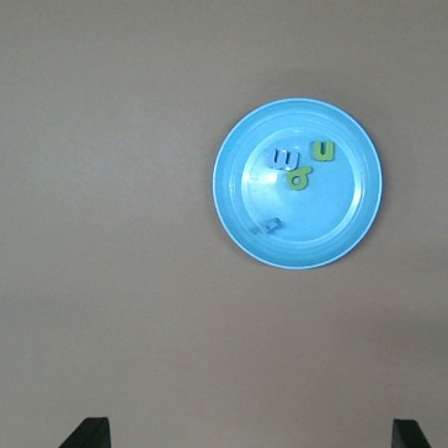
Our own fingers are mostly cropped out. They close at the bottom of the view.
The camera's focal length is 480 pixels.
<question>what sideways move puts the gripper in line with the blue plate at pixel (297, 169)?</question>
<answer>Right 29 millimeters</answer>
<question>Gripper-frame vertical error to the blue plate at pixel (297, 169)?</question>
<answer>Up 142 millimeters</answer>
<question>How far should the end effector advance along its axis to be level with the blue plate at pixel (297, 169)?</question>
<answer>Around 423 millimeters</answer>
